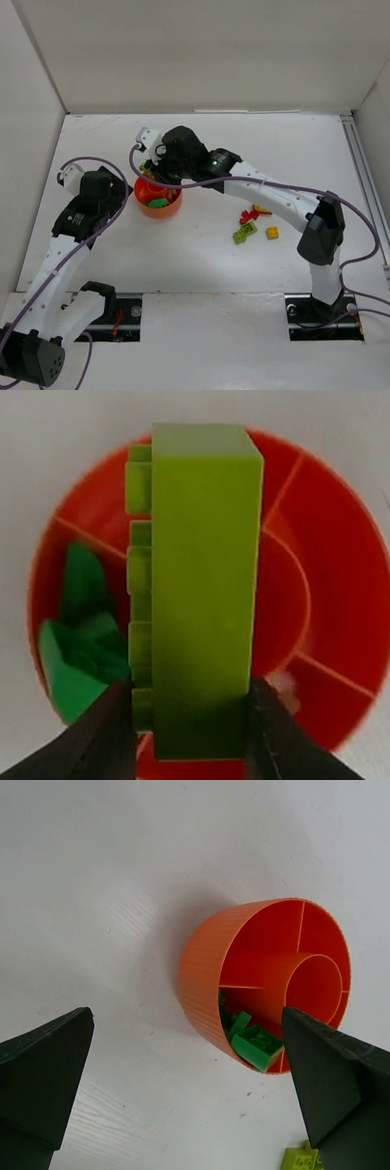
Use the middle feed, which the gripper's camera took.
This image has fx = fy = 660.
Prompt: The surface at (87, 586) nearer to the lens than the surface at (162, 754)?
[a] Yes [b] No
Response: [b]

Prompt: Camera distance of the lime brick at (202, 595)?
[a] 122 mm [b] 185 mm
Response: [a]

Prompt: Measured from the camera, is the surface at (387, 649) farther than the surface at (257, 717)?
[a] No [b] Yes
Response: [b]

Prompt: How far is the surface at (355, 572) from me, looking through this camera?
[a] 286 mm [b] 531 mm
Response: [a]

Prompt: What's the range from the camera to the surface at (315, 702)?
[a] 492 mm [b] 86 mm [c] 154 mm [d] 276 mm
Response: [d]

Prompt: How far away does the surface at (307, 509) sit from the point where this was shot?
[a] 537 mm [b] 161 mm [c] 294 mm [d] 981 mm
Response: [c]

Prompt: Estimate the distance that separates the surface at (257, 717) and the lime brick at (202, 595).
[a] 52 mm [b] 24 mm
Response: [b]

